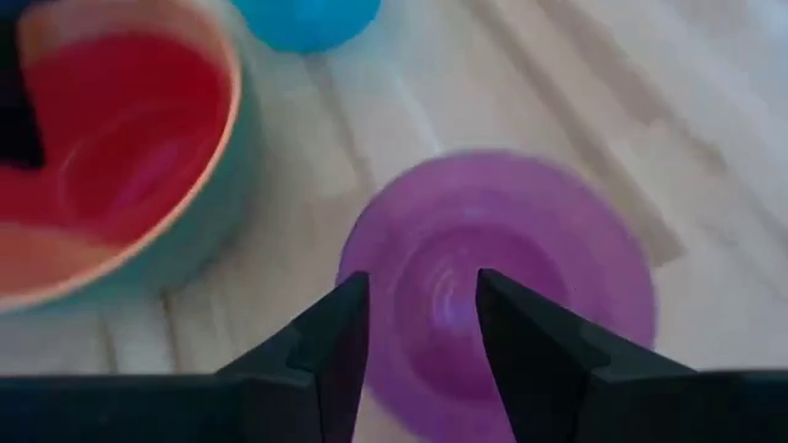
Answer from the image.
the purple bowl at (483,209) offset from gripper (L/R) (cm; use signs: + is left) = -3.6
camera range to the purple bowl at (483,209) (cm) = 20.7
